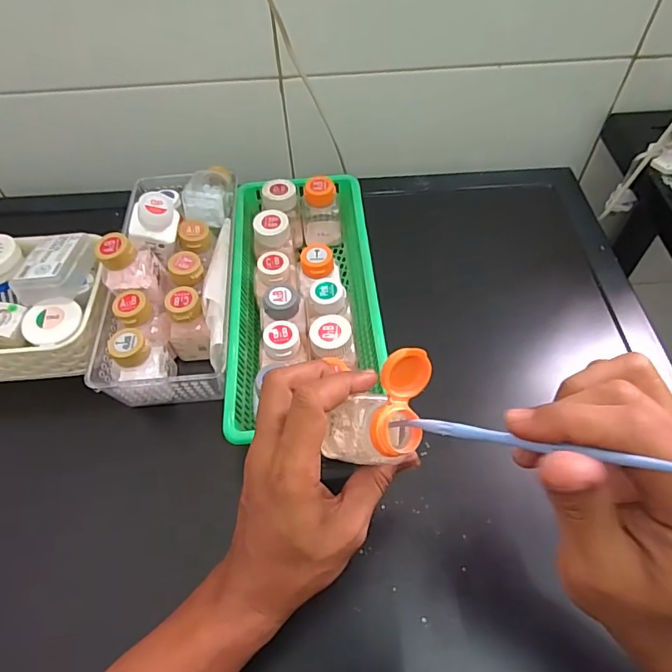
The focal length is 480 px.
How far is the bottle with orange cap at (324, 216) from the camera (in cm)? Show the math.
Opposite edges: (319, 176), (325, 245)
Physical size: about 7.4 cm
Size in the image = sqrt((325 - 319)^2 + (245 - 176)^2) = 69 px
Depth = focal length * physical size / size in the image = 480 * 7.4 / 69 = 51.5 cm
